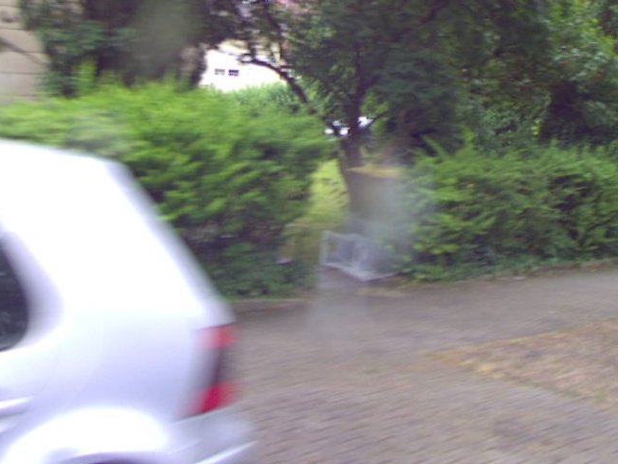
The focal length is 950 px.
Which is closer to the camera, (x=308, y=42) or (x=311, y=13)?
(x=311, y=13)

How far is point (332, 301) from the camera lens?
27.3 feet

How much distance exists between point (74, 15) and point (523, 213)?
214 inches

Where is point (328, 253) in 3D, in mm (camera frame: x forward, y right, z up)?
(10650, 202, -225)

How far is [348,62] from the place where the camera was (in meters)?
11.1

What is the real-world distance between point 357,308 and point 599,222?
19.3ft

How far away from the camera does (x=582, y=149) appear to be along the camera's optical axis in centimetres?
1262

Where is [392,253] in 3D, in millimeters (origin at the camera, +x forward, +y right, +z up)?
(10150, 873, -209)

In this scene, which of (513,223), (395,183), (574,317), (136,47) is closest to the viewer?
(574,317)

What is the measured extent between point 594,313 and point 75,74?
514cm

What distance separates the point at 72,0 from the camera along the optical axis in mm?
9024

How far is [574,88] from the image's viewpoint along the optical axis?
512 inches

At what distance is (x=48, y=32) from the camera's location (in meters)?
8.15

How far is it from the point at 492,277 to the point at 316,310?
10.1 feet

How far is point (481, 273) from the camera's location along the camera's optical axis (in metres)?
10.3

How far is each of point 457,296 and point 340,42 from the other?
12.6ft

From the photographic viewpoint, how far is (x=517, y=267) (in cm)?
1079

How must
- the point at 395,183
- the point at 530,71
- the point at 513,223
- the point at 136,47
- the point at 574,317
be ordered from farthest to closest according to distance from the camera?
the point at 530,71 → the point at 513,223 → the point at 395,183 → the point at 136,47 → the point at 574,317

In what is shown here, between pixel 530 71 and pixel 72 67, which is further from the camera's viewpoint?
pixel 530 71

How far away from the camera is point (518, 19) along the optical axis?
10.1m

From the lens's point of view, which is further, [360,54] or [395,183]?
[360,54]

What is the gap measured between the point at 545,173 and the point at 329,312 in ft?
15.1

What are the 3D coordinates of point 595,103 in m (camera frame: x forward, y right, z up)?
(12.53, 3.69, 1.62)
